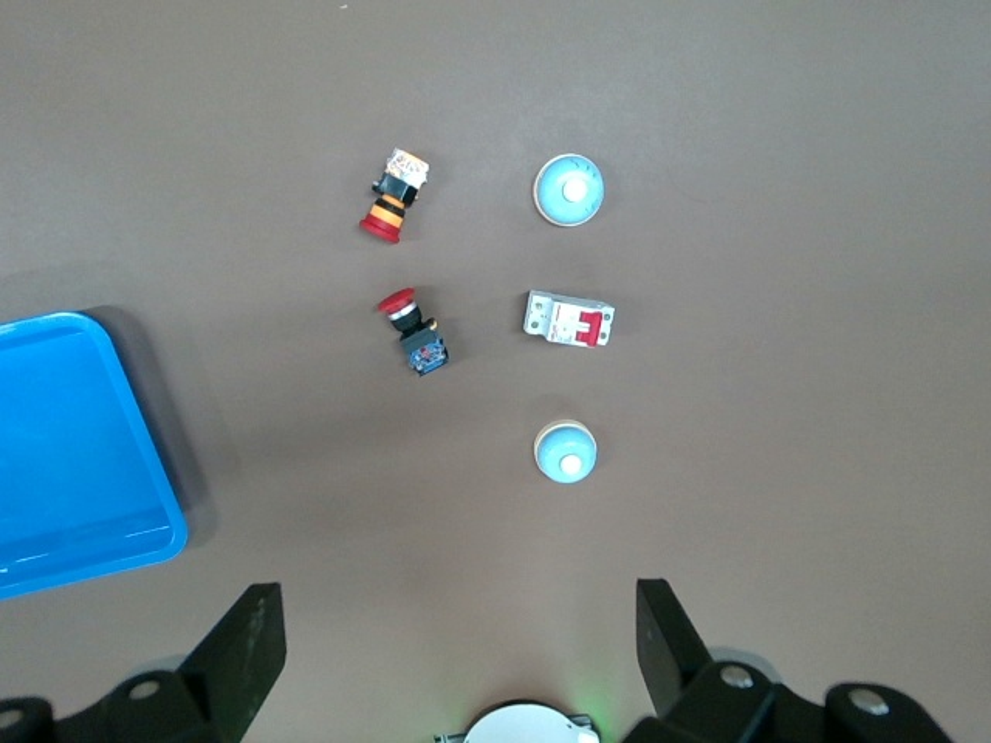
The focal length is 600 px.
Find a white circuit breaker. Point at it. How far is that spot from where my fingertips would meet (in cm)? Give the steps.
Where the fingertips would meet: at (459, 592), depth ≈ 16.4 cm
White circuit breaker: at (569, 321), depth ≈ 52.7 cm
Forward = object depth - fingertip depth = 52.7 - 16.4 = 36.3 cm
Right of the fingertips ≈ 7.2 cm
Down from the fingertips ≈ -10.6 cm
Total distance = sqrt(forward^2 + right^2 + down^2) = sqrt(36.3^2 + 7.2^2 + (-10.6)^2) = 38.5 cm
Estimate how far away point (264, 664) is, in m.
0.138
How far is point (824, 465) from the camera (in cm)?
64.9
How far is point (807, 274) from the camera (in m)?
0.591
